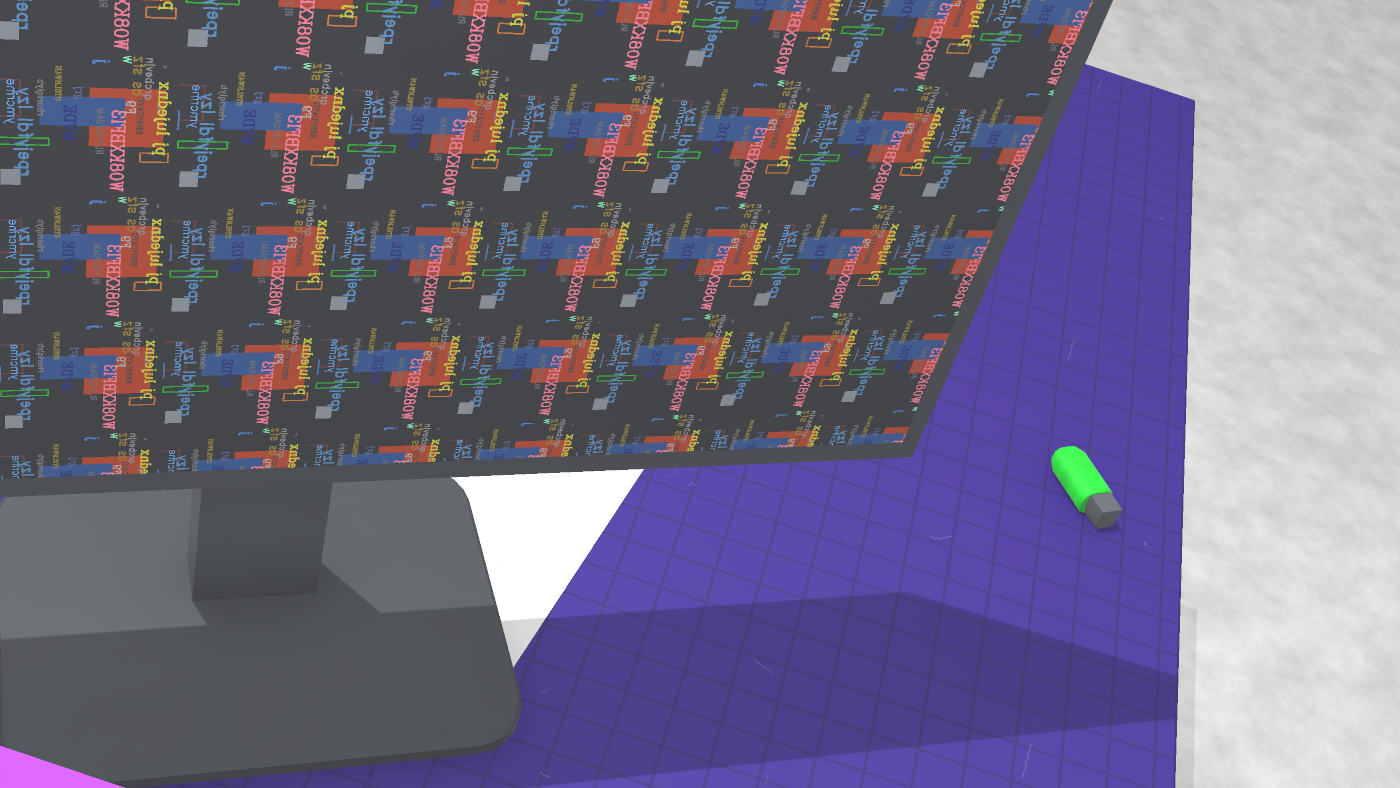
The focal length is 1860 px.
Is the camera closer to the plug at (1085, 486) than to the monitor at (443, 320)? no
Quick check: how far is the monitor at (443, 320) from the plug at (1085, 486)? 43.1cm
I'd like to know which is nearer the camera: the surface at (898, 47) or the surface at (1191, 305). the surface at (898, 47)
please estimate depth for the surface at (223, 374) 72.7cm
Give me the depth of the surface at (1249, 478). 236.6cm
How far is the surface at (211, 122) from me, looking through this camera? 64.4cm
